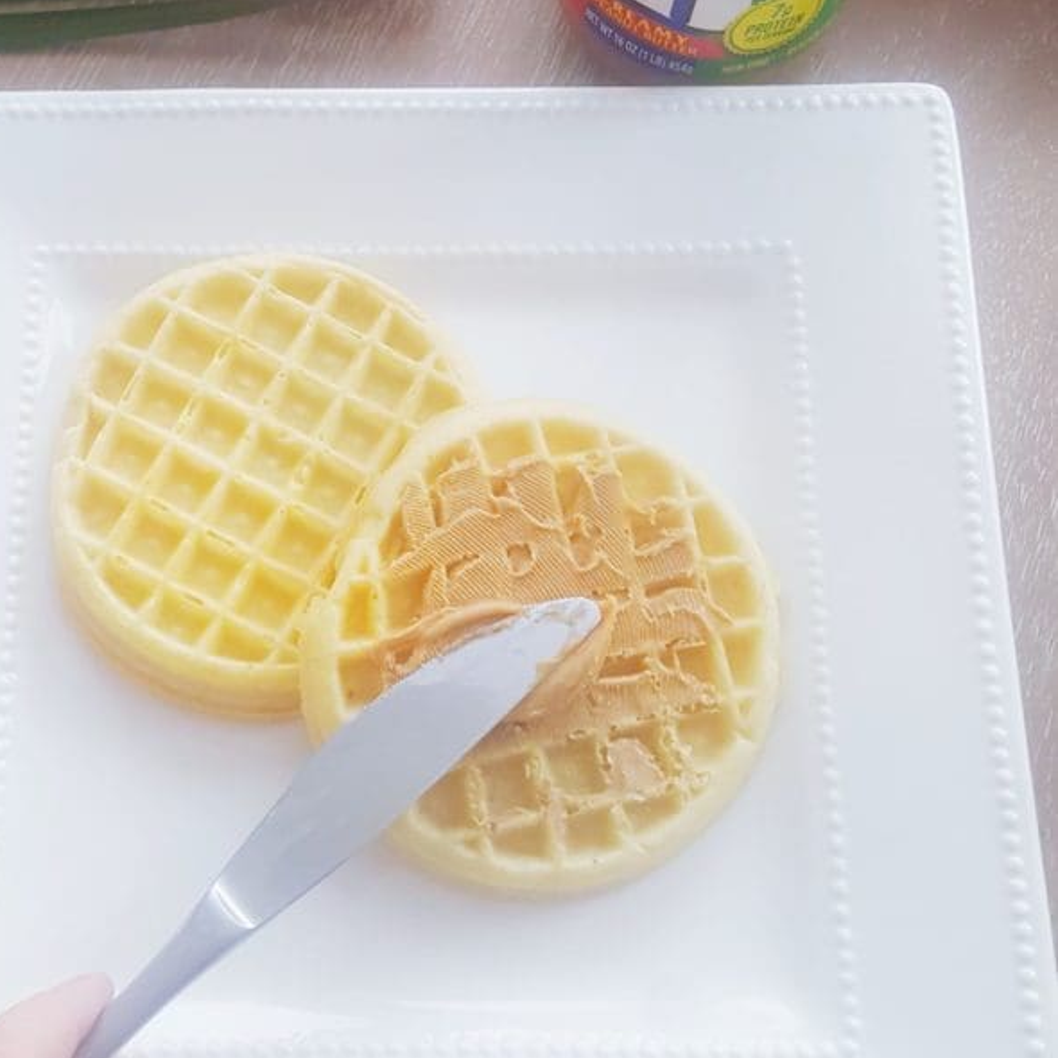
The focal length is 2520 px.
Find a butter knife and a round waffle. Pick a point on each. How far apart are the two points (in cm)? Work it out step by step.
Butter knife: at (341, 809), depth: about 54.7 cm
Round waffle: at (607, 705), depth: about 56.7 cm
Difference across the image: about 6.3 cm
Depth difference = 56.7 - 54.7 = 2.0 cm
Straight-line distance = sqrt(difference across the image^2 + depth difference^2) = sqrt(6.3^2 + 2.0^2) = 6.6 cm
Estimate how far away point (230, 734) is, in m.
0.586
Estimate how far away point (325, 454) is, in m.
0.596
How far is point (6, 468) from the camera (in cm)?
60.6
